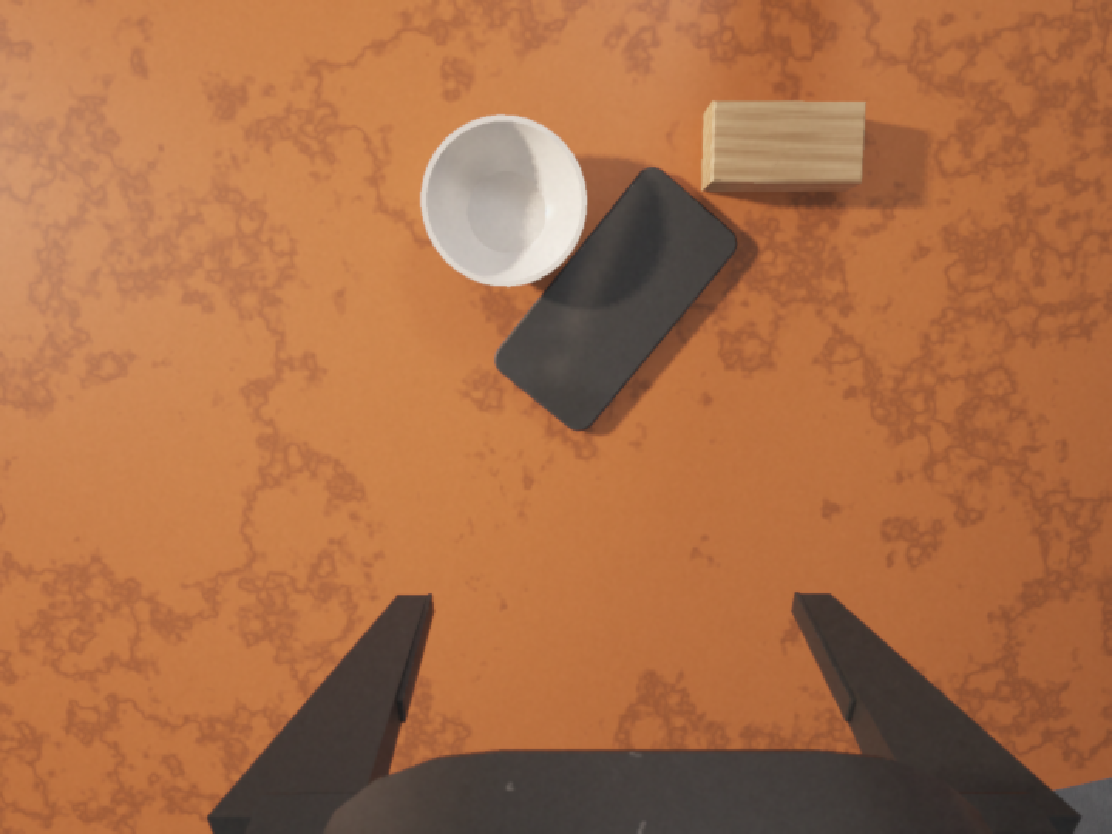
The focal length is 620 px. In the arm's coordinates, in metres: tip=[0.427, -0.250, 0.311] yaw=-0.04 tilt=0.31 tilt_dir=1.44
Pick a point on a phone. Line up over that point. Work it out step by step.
Phone: pixel (615, 300)
Where the gripper would land: (564, 427)
Offset right in the picture ≈ 0.031 m
Offset up in the picture ≈ 0.079 m
Picture right, in the arm's axes = (cos(yaw), sin(yaw)) = (cos(-0.04), sin(-0.04)) = (0.999, -0.040)
Picture up, in the arm's axes = (-sin(yaw), cos(yaw)) = (0.040, 0.999)
Move = offset right · picture right + offset up · picture up = 0.031 · (0.999, -0.040) + 0.079 · (0.040, 0.999) = (0.034, 0.078) m
Goal = tip + move = (0.427, -0.250) + (0.034, 0.078) = (0.461, -0.172) m
Distance to move = √(0.034² + 0.078²) = 0.085 m
Lined up already (within 0.02 m)? 0.085 ≥ 0.02, so no
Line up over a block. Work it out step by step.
Block: pixel (782, 145)
Where the gripper would land: (564, 427)
Offset right in the picture ≈ 0.126 m
Offset up in the picture ≈ 0.164 m
Picture right, in the arm's axes = (cos(yaw), sin(yaw)) = (cos(-0.04), sin(-0.04)) = (0.999, -0.040)
Picture up, in the arm's axes = (-sin(yaw), cos(yaw)) = (0.040, 0.999)
Move = offset right · picture right + offset up · picture up = 0.126 · (0.999, -0.040) + 0.164 · (0.040, 0.999) = (0.132, 0.159) m
Goal = tip + move = (0.427, -0.250) + (0.132, 0.159) = (0.559, -0.091) m
Distance to move = √(0.132² + 0.159²) = 0.207 m
Lined up already (within 0.02 m)? 0.207 ≥ 0.02, so no
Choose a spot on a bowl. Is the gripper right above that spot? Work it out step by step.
Bowl: pixel (504, 200)
Where the gripper would land: (564, 427)
Offset right in the picture ≈ -0.036 m
Offset up in the picture ≈ 0.140 m
Picture right, in the arm's axes = (cos(yaw), sin(yaw)) = (cos(-0.04), sin(-0.04)) = (0.999, -0.040)
Picture up, in the arm's axes = (-sin(yaw), cos(yaw)) = (0.040, 0.999)
Move = offset right · picture right + offset up · picture up = -0.036 · (0.999, -0.040) + 0.140 · (0.040, 0.999) = (-0.030, 0.141) m
Goal = tip + move = (0.427, -0.250) + (-0.030, 0.141) = (0.397, -0.109) m
Distance to move = √((-0.030)² + 0.141²) = 0.144 m
Lined up (within 0.02 m)? 0.144 ≥ 0.02, so no
